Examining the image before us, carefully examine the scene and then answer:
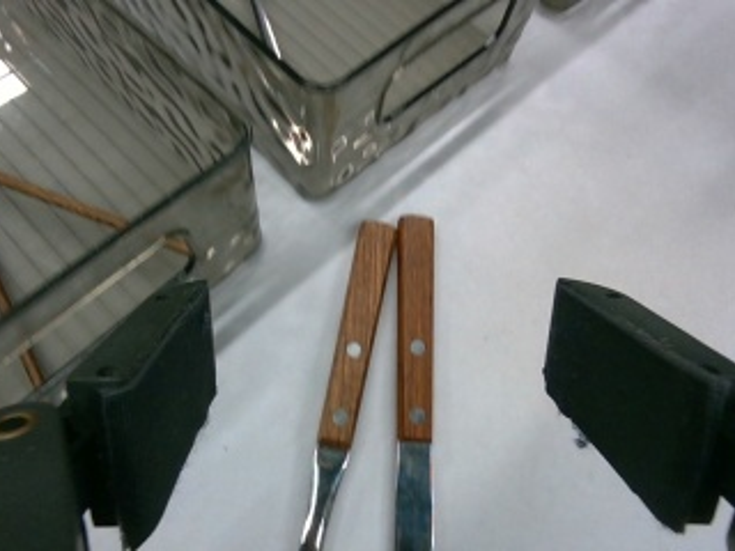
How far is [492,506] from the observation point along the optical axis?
0.193m

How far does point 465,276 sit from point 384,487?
0.317ft

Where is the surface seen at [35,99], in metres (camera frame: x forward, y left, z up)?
(0.235, 0.163, 0.086)

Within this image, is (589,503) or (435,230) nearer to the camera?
(589,503)

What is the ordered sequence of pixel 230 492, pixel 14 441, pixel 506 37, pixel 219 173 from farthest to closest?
pixel 506 37
pixel 230 492
pixel 219 173
pixel 14 441

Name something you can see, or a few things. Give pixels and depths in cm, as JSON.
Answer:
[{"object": "fork", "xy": [343, 357], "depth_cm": 19.6}]

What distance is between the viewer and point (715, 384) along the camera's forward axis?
66mm

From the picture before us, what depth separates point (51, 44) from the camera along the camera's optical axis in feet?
0.815

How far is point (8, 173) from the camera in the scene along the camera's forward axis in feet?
0.718

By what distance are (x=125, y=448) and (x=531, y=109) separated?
26.3cm

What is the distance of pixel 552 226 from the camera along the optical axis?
0.244 meters

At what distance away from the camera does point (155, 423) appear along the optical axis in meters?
0.071

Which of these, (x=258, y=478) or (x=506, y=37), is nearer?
(x=258, y=478)

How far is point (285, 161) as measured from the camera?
22.2 centimetres

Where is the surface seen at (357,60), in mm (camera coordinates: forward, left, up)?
(267, 6, 115)

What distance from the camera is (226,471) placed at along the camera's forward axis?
0.186 metres

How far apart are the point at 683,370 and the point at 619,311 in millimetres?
16

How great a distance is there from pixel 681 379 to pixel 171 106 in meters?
0.189
